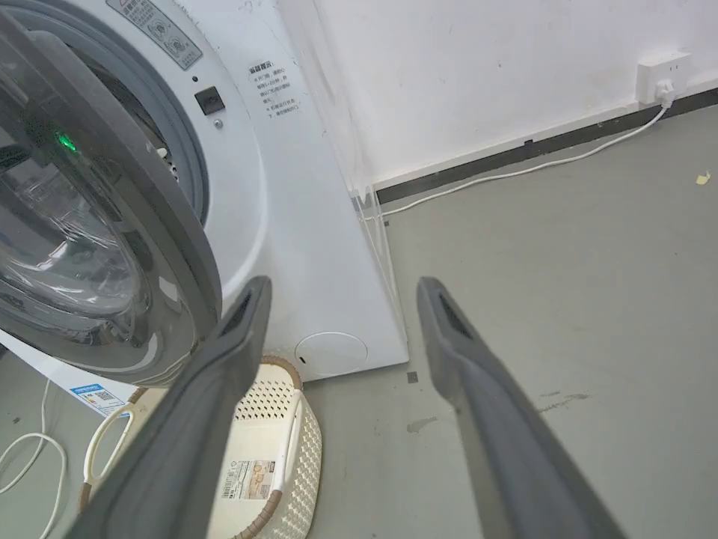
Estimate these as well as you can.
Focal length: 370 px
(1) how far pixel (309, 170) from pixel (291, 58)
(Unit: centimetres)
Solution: approximately 10.4 cm
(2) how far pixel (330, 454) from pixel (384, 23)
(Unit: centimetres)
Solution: approximately 82.7 cm
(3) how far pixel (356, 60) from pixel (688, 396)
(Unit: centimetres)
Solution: approximately 82.0 cm
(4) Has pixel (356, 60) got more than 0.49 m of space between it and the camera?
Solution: yes
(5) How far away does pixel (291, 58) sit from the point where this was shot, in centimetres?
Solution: approximately 30.9 cm
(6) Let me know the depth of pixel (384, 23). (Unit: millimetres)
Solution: approximately 756 mm
